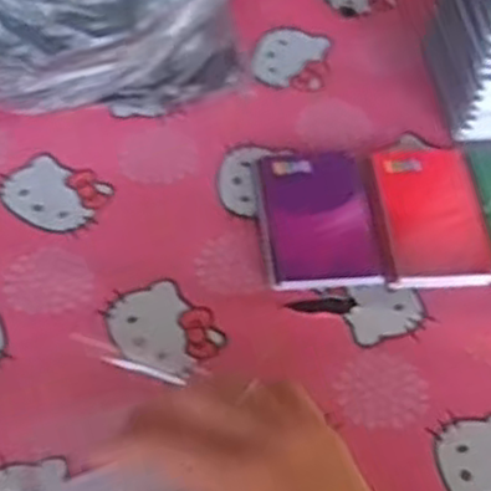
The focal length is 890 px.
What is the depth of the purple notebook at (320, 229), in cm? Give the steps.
Edge pixels: (320, 152), (320, 289)
True size ≈ 11.0 cm
Size in the image = 289 - 152 = 137 px
Depth = focal length · true size / size in the image = 890 · 11.0 / 137 = 71.5 cm
